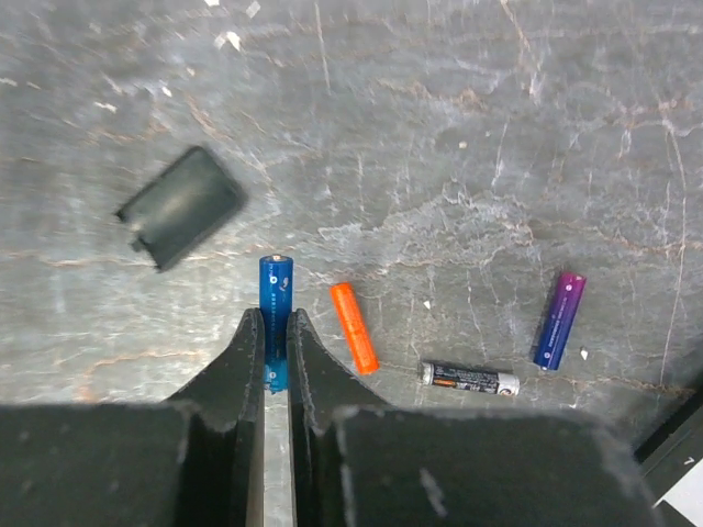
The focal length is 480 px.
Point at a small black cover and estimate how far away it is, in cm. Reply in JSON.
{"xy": [180, 209], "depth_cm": 23.6}
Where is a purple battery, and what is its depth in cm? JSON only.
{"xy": [568, 295], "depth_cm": 20.4}
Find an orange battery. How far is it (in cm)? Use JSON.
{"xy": [342, 291], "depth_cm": 21.9}
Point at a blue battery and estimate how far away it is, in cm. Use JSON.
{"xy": [274, 264], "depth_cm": 14.2}
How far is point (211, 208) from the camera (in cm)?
23.5
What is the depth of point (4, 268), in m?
0.256
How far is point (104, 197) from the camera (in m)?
0.247
